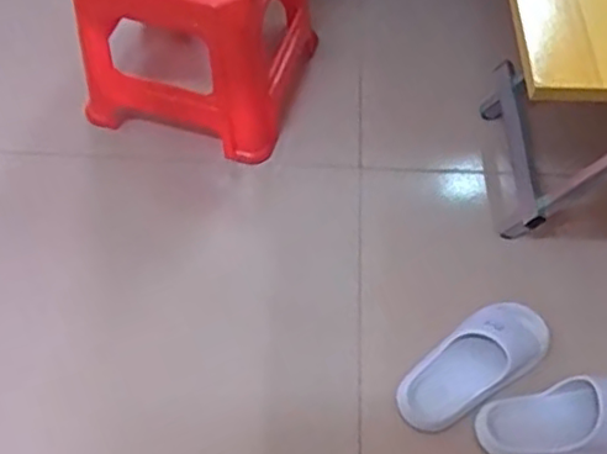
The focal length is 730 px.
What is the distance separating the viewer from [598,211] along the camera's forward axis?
119.2 cm

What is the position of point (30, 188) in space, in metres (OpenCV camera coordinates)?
(-0.409, -0.058, 1.107)

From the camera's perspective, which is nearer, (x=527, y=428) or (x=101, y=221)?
(x=527, y=428)

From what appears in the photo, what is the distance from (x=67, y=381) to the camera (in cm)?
109.3

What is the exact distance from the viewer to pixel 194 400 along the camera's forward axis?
1047mm

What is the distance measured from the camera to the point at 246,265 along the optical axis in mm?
1096

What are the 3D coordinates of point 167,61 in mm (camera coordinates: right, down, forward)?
(-241, -294, 1306)

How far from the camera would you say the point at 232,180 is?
1145mm

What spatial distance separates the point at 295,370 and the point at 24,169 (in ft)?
1.653

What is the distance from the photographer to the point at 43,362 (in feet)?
3.611

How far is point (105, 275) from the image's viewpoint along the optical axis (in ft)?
3.752

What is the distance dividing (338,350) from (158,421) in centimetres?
28.5

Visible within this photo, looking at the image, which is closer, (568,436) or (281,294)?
(568,436)

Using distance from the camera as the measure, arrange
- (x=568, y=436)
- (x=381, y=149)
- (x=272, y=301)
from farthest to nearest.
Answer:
(x=381, y=149) > (x=272, y=301) > (x=568, y=436)

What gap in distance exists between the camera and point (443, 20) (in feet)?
4.777

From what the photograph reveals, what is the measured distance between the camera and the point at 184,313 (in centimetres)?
108.0

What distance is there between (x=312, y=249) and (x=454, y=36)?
61.0cm

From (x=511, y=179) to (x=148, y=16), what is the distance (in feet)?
2.048

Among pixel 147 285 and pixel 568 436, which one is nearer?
pixel 568 436

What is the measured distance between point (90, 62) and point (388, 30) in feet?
2.042

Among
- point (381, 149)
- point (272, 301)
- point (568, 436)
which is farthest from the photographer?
point (381, 149)

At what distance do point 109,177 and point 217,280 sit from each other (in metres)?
0.232

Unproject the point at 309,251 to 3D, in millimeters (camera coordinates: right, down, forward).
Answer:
(8, 36, 1099)
